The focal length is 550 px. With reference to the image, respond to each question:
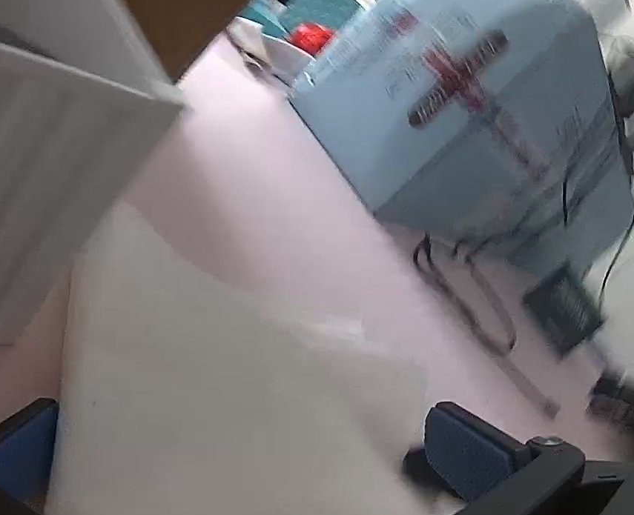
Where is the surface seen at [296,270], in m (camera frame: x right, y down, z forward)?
(-0.012, 0.007, 0.326)

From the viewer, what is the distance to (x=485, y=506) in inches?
2.94

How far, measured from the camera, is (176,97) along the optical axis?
4.51 inches

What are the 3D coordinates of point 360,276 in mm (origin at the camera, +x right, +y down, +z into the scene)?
(31, 13, 393)

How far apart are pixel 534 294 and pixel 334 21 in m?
0.53

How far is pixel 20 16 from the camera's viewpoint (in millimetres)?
162

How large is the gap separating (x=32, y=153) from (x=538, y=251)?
39.24 inches

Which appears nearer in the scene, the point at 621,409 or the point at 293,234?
the point at 293,234

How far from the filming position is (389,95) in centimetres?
50.3

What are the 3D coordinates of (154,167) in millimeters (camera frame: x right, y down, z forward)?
(-85, -48, 284)

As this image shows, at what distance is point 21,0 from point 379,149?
0.38 m

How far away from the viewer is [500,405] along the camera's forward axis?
0.44m

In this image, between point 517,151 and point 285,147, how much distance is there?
0.880 ft

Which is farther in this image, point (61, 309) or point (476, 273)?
point (476, 273)

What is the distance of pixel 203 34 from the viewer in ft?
1.04

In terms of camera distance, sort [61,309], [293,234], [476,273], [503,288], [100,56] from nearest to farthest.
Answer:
[100,56]
[61,309]
[293,234]
[476,273]
[503,288]

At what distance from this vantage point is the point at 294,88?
0.57 m

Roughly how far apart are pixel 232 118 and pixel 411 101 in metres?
0.17

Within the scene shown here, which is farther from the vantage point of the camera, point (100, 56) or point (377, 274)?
point (377, 274)

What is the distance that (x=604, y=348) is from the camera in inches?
48.59

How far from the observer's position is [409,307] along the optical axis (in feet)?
1.41

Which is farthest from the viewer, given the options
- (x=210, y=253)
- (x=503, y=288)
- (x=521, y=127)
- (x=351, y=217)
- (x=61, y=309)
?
(x=503, y=288)

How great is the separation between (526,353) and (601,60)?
351 millimetres
